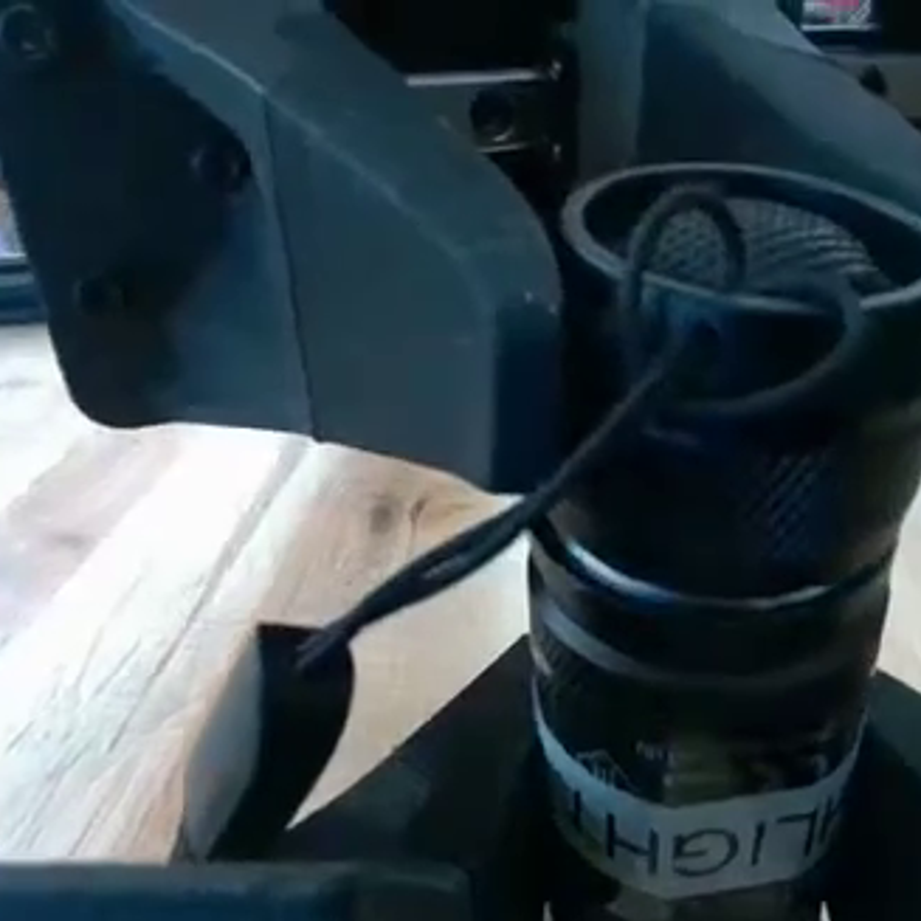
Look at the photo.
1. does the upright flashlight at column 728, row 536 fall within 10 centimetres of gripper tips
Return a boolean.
true
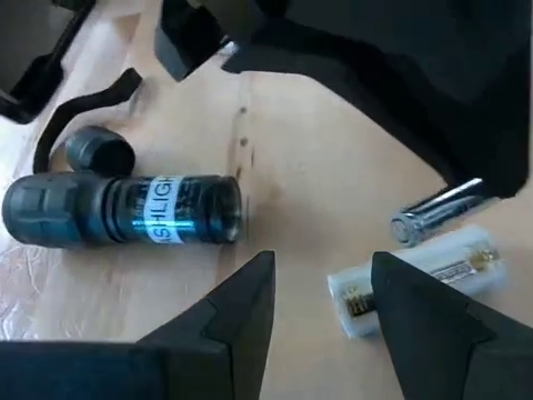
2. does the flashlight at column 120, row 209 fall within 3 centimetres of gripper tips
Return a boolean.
false
